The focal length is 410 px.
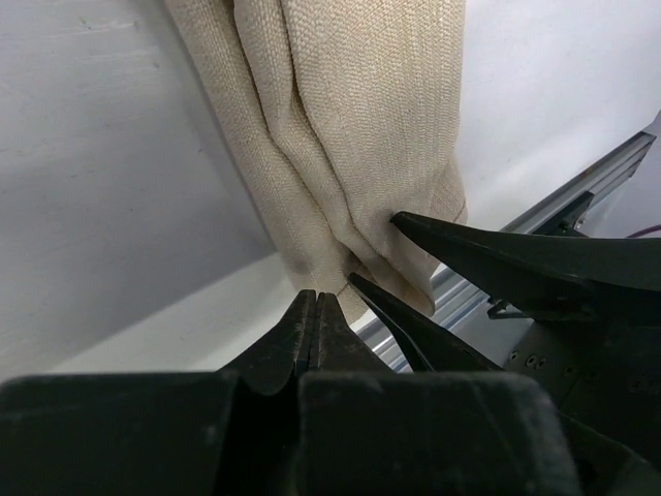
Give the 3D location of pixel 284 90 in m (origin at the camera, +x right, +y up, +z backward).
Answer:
(-0.014, 0.046, -0.114)

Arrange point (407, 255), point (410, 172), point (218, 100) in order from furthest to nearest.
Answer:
point (407, 255), point (410, 172), point (218, 100)

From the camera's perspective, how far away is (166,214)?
12.0 centimetres

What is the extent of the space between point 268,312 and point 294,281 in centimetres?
1.9

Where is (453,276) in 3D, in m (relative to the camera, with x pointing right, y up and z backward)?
(0.099, -0.018, -0.331)

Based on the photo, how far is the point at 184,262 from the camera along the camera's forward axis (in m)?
0.134

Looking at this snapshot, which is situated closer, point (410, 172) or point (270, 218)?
point (270, 218)

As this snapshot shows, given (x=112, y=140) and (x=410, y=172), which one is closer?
(x=112, y=140)

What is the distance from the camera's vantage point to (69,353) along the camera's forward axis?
123mm

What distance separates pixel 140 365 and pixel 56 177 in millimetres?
79

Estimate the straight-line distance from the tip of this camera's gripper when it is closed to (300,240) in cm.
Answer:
2.5

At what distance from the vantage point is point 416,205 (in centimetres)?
19.7

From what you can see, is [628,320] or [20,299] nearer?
[20,299]

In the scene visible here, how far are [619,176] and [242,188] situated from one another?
0.620 m

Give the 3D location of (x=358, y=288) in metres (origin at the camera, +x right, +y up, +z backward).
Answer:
(0.011, -0.015, -0.177)

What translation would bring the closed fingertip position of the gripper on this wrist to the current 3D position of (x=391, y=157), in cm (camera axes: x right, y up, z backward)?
(2.9, 5.5, -1.4)

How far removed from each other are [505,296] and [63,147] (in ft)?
0.525

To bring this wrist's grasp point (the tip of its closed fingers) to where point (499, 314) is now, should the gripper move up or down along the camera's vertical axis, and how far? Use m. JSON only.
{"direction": "down", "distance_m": 0.052}

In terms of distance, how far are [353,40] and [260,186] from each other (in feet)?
0.174

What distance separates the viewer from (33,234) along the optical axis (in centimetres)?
9.8

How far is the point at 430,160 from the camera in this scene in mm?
182

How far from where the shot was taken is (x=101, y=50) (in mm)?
87

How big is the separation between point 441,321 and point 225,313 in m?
0.259

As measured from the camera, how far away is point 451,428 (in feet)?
0.103

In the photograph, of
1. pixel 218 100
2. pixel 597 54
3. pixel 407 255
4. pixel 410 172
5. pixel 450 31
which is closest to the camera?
pixel 218 100

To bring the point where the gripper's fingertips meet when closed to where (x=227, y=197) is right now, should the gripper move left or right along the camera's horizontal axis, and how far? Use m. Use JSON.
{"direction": "left", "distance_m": 0.029}

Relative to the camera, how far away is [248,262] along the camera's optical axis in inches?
6.12
